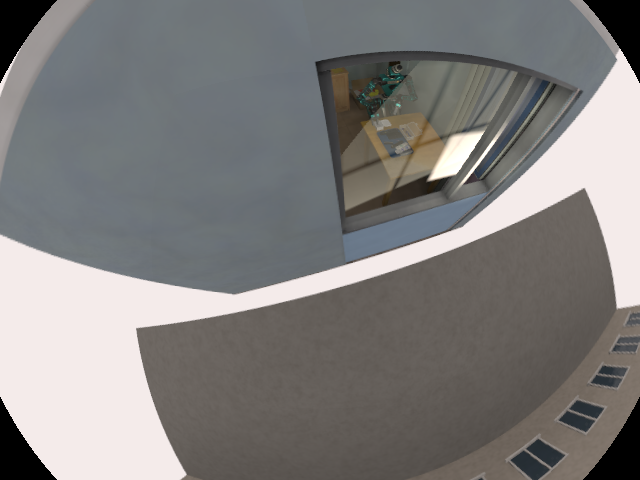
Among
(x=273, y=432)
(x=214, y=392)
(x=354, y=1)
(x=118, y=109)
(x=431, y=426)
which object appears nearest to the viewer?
(x=354, y=1)

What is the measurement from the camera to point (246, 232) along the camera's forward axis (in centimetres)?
99.6

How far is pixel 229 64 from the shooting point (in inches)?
11.09

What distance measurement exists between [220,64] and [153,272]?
4.512ft

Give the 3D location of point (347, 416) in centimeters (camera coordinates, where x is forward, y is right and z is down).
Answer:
(427.5, 72.3, 463.8)

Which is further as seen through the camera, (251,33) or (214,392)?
(214,392)

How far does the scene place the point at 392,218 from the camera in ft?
4.70

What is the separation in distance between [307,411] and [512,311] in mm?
6525

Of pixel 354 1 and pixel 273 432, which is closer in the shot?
pixel 354 1

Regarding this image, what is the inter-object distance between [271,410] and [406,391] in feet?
12.10

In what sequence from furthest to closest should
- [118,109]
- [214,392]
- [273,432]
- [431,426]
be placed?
[214,392] → [273,432] → [431,426] → [118,109]

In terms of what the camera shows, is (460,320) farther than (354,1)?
Yes

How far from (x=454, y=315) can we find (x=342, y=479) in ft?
19.95

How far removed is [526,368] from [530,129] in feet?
24.99

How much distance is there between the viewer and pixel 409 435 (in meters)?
3.79

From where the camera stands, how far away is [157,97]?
0.904 ft

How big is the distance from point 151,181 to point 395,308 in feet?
17.81

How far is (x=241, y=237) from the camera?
103.3cm

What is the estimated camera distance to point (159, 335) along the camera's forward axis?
18.322 ft

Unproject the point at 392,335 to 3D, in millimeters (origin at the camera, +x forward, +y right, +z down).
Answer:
(4787, 1809, 2383)

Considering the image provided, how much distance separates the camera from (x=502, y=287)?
4.57 meters

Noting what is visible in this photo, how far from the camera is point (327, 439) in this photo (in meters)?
4.10

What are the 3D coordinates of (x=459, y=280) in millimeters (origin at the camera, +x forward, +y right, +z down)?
(4884, 3768, 1094)
